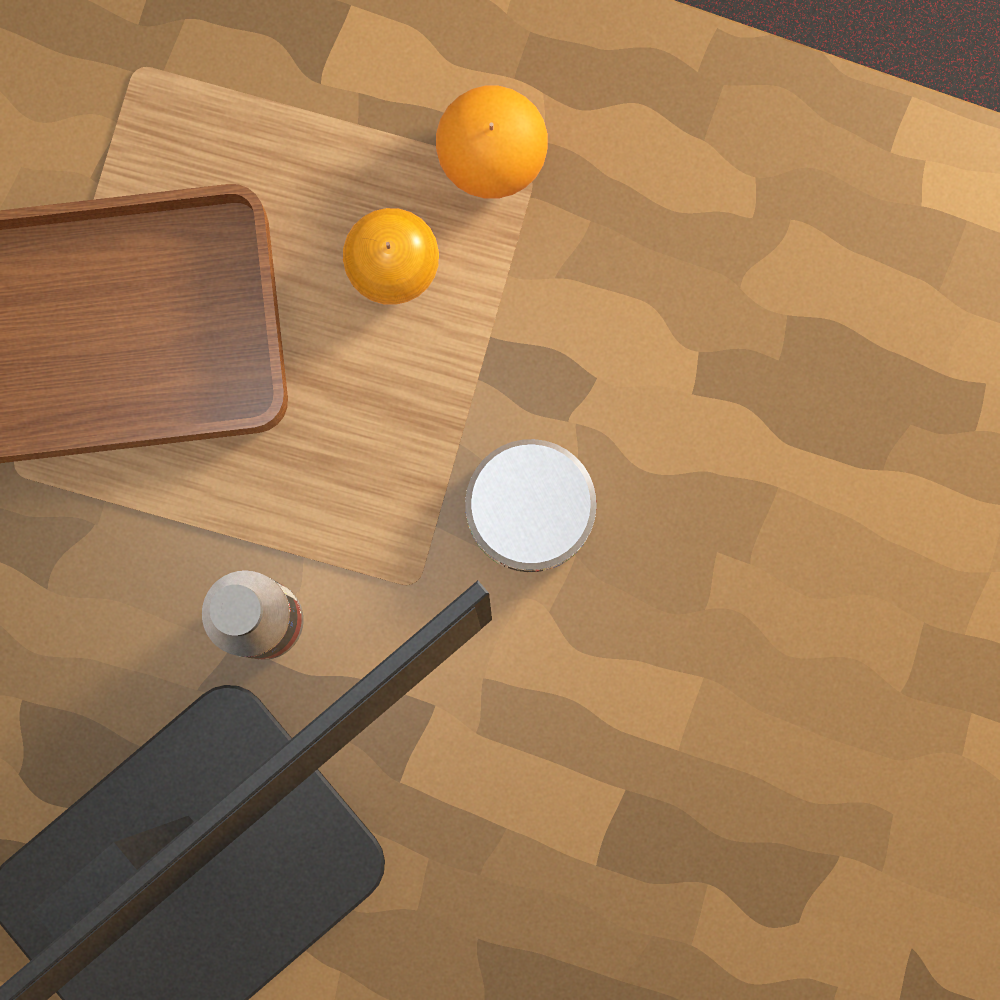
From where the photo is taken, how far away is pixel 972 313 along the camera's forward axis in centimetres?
143.8

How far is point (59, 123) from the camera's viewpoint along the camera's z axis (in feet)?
4.759

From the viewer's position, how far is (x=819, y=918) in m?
1.401

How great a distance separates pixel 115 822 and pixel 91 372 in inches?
11.66

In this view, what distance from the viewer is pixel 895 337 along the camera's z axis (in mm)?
1436

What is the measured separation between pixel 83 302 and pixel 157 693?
0.264m

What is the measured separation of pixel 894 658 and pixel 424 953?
1.190ft

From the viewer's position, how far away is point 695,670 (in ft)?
4.645

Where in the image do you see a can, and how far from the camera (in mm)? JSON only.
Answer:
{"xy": [530, 505], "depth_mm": 1391}

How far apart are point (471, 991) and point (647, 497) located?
1.122ft

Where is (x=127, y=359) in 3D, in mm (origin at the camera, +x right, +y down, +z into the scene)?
(-247, -93, 1430)

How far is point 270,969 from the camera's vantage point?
1.388 meters

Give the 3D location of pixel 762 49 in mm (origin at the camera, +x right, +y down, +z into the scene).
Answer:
(177, -304, 1455)

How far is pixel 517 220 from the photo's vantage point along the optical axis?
1.442 meters

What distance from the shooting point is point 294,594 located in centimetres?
142.1
